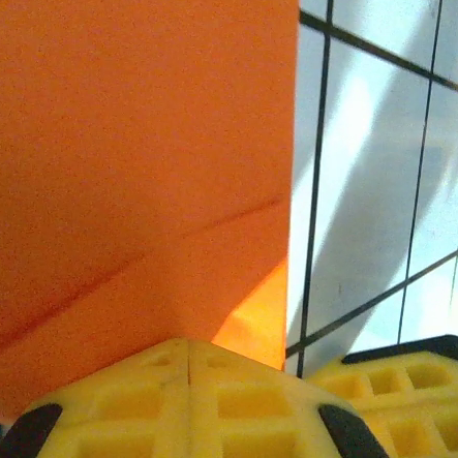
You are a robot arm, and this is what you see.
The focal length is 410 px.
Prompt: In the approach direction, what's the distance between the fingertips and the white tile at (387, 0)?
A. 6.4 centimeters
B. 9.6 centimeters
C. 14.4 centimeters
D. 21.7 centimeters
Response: B. 9.6 centimeters

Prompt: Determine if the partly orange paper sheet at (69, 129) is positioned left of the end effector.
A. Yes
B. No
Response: A. Yes

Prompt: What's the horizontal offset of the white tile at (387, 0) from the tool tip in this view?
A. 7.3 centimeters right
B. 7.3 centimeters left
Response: A. 7.3 centimeters right

